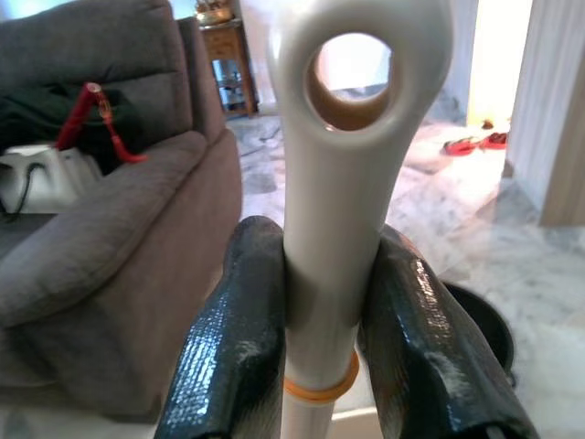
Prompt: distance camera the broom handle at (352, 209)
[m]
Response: 0.068 m

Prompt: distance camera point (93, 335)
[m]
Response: 0.779 m

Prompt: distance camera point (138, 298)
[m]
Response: 0.804 m

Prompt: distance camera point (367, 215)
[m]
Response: 0.070 m

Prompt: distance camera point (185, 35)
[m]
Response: 1.096 m

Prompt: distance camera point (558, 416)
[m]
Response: 0.798 m

